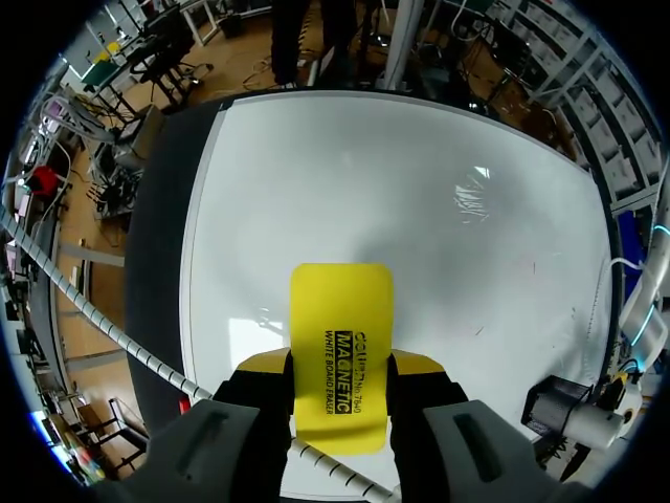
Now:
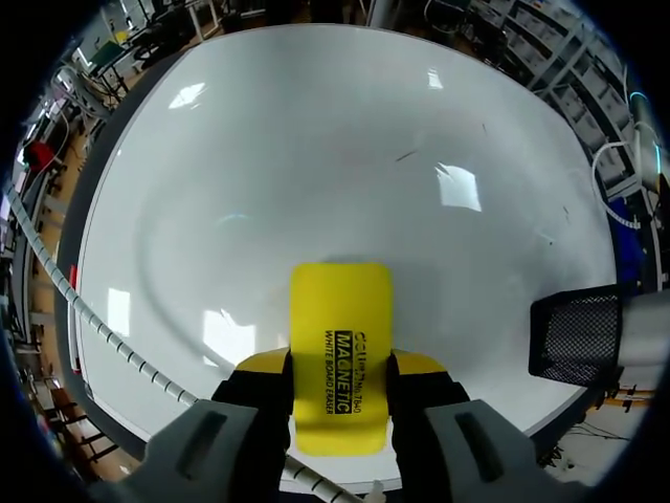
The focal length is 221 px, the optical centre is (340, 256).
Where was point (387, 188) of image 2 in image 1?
[468, 357]
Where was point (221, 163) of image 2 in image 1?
hidden
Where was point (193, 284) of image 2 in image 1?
hidden
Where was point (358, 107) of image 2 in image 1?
[457, 285]
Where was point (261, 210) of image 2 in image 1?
hidden
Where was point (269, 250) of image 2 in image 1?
hidden
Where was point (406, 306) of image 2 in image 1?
hidden
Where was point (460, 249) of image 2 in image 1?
[496, 378]
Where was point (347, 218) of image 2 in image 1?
hidden
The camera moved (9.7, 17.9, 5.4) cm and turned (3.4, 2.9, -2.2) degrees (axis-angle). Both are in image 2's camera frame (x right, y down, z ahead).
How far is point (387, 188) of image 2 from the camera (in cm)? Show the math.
Same point in image 1: (468, 357)
Lens distortion: too large to triangulate
Estimated depth ≈ 14.6 cm
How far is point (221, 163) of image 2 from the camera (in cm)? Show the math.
Same point in image 1: hidden, so can't triangulate
Estimated depth ≈ 14.2 cm
